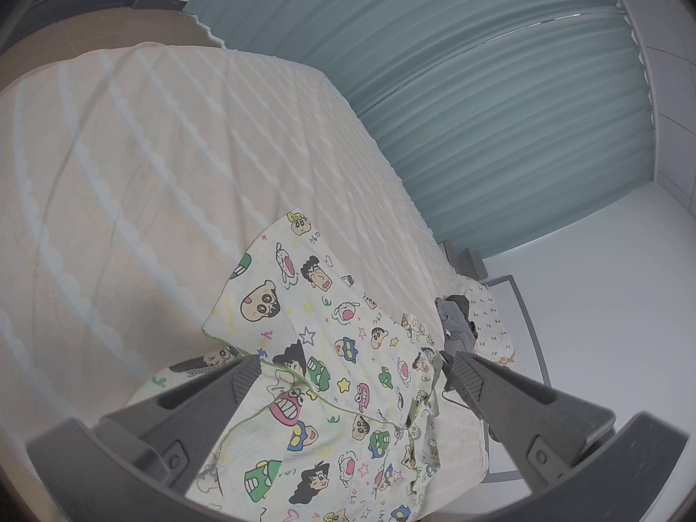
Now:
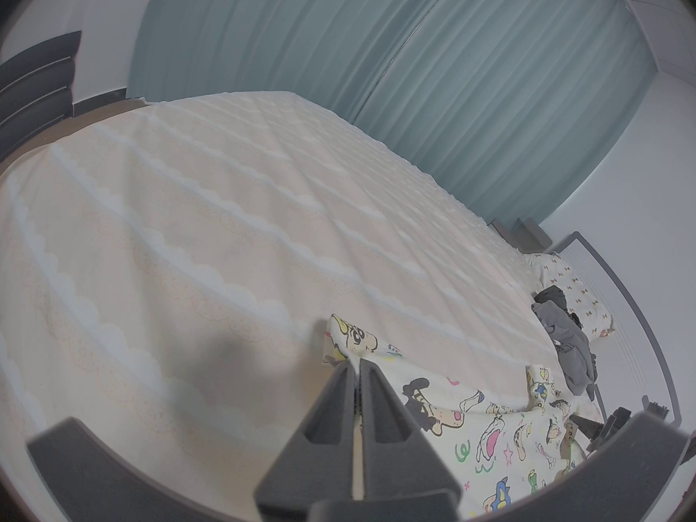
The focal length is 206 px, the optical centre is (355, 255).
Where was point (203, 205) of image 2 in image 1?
[256, 130]
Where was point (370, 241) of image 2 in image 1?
[327, 184]
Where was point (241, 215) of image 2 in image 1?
[271, 142]
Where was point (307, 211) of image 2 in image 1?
[301, 155]
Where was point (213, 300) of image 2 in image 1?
[253, 166]
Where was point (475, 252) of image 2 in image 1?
[402, 236]
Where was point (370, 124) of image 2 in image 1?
[373, 121]
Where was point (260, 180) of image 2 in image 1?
[283, 130]
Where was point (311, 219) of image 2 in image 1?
[301, 160]
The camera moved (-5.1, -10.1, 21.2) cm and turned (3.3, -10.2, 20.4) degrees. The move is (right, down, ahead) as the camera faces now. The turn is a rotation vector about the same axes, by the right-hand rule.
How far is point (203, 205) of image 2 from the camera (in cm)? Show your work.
Match in image 1: (256, 130)
Lens distortion: too large to triangulate
Depth by eye ≈ 16.5 cm
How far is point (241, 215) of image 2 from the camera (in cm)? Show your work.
Match in image 1: (271, 142)
Lens distortion: too large to triangulate
Depth by eye ≈ 18.4 cm
